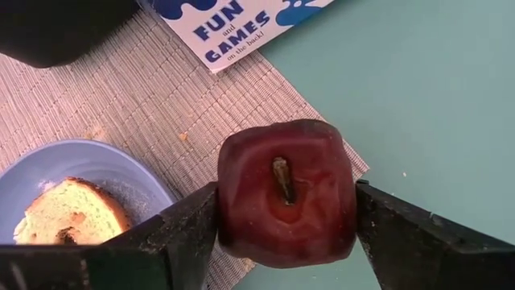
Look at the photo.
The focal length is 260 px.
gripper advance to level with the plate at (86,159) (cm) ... 7.0
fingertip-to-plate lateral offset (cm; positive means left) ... 13.1
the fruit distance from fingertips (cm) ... 2.1
